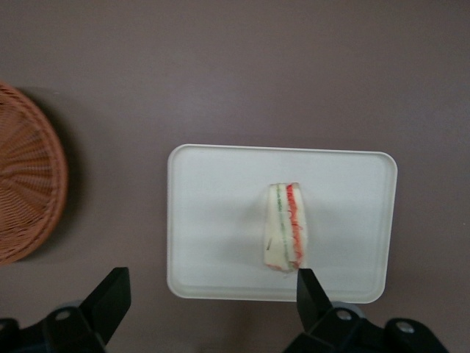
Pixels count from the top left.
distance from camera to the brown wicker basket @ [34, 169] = 18.1 inches
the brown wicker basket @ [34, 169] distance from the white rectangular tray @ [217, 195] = 11.8 inches
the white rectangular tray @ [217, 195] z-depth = 18.9 inches
